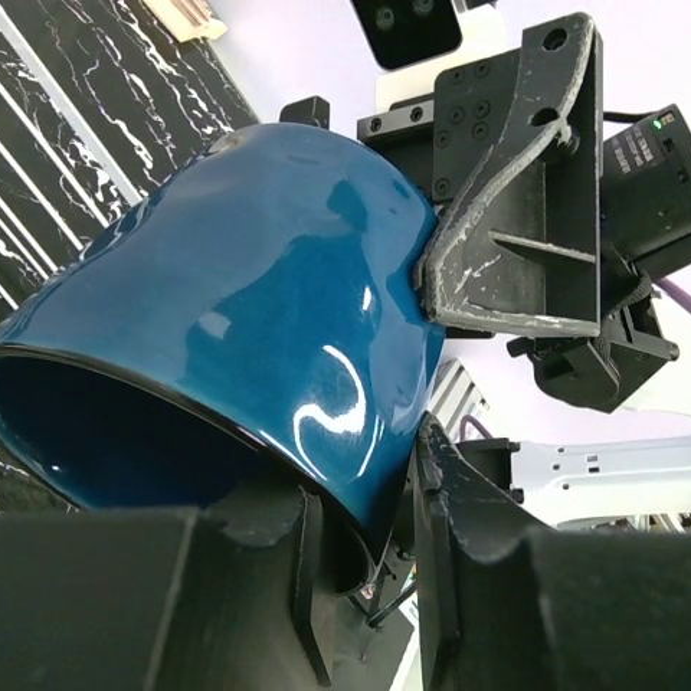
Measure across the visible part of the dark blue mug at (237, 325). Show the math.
Real span ≈ 7.8 cm
Opposite edges: (44, 287), (435, 364)
Span in pixels = √((435 − 44)² + (364 − 287)²) = 399 px
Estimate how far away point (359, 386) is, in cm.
10.5
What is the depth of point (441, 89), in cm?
21.2
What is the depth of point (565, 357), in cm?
29.1
